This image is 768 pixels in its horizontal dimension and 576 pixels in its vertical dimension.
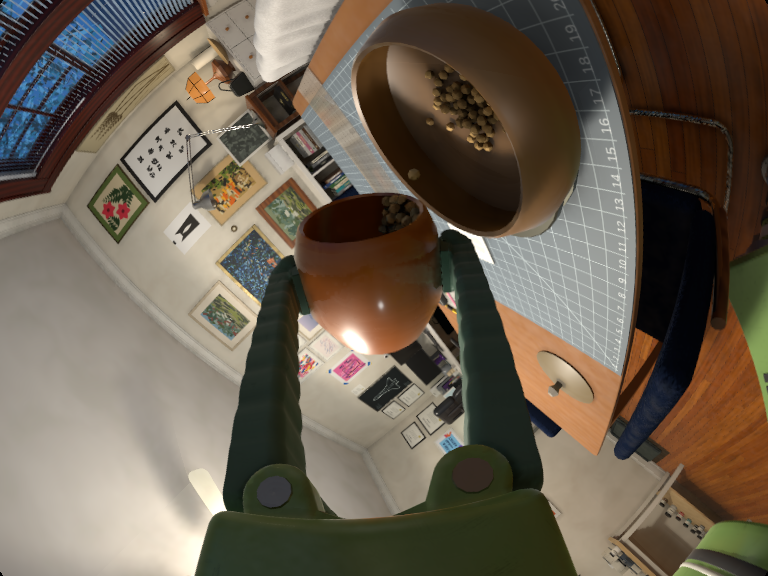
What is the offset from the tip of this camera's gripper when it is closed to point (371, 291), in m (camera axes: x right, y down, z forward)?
(0.002, 0.020, -0.064)

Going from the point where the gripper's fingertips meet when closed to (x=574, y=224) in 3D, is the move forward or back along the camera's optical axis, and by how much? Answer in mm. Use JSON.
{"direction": "forward", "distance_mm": 30}

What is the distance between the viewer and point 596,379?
0.440 metres

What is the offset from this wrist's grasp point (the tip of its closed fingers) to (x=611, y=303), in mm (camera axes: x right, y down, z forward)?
(296, 37, 50)

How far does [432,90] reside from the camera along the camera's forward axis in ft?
0.701

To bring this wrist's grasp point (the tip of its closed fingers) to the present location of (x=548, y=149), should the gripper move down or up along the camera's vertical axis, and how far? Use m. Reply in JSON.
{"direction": "up", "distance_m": 0.054}

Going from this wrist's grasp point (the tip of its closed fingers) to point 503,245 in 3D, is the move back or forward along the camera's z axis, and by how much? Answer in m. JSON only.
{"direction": "forward", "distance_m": 0.201}

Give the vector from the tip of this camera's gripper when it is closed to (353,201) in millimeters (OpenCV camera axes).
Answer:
(-16, -54, -2)

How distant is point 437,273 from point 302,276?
0.092 meters

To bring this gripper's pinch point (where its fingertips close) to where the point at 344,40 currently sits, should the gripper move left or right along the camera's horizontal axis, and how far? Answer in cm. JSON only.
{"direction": "left", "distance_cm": 4.9}

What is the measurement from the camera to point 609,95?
12.7 cm

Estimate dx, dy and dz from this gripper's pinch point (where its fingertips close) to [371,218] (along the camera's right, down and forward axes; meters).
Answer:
(-0.001, -0.043, 0.014)

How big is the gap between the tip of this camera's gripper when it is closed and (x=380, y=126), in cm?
14.3

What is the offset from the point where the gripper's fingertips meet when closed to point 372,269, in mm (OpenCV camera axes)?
(3, 7, -71)

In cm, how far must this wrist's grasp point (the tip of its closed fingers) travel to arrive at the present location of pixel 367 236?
3.9

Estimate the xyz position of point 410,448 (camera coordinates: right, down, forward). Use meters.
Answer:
(0.363, 2.198, 3.512)

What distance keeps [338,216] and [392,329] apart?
110 mm

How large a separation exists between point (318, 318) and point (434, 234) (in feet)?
0.325

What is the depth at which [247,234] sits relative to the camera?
2.231m

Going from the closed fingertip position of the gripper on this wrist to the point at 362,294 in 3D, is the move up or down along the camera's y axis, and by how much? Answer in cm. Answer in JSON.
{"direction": "down", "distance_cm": 2.2}
